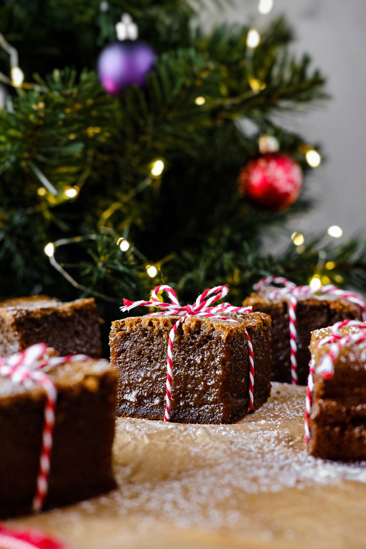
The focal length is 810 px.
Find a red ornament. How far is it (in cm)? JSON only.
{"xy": [271, 181], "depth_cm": 59.6}
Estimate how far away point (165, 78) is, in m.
0.53
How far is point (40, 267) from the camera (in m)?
0.55
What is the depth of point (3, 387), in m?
0.35
